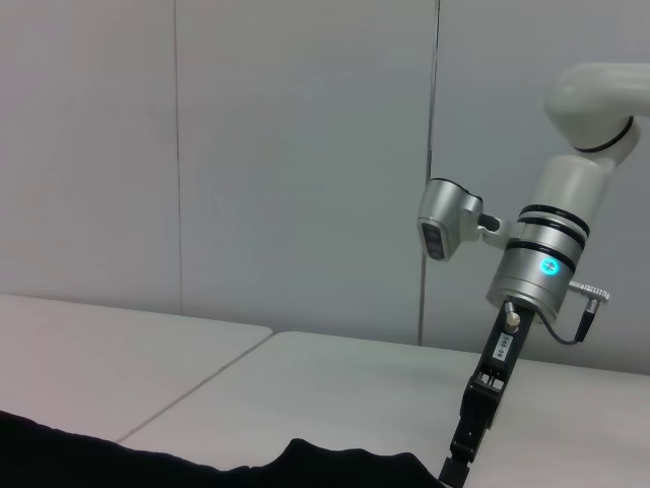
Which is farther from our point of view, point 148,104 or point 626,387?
point 148,104

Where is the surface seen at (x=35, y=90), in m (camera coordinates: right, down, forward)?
(-0.435, -0.240, 0.960)

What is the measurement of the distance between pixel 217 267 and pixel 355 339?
0.235 meters

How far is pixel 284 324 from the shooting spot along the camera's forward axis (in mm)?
899

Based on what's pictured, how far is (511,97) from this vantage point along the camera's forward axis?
75.6 centimetres

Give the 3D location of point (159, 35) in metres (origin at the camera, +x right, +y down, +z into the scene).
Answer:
(-0.225, -0.301, 0.885)

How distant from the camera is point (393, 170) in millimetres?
814

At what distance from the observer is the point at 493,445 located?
1.814 feet

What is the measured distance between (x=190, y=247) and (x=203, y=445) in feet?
1.414

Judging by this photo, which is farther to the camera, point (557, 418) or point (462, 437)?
point (557, 418)

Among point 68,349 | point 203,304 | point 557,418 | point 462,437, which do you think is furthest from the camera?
point 203,304

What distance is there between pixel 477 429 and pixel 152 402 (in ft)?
1.104

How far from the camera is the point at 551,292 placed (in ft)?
1.506

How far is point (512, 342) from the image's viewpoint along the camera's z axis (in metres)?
0.448

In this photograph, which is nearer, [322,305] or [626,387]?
[626,387]

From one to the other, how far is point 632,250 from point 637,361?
0.447ft

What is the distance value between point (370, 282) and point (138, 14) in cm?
50.3

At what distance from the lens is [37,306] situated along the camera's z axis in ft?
3.162

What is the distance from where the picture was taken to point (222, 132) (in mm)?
880

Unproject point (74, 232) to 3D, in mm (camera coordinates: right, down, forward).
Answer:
(-385, -24, 984)

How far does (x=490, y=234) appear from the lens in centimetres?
50.9

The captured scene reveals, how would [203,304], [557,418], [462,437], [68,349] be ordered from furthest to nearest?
1. [203,304]
2. [68,349]
3. [557,418]
4. [462,437]

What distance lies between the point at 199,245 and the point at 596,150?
1.920 ft
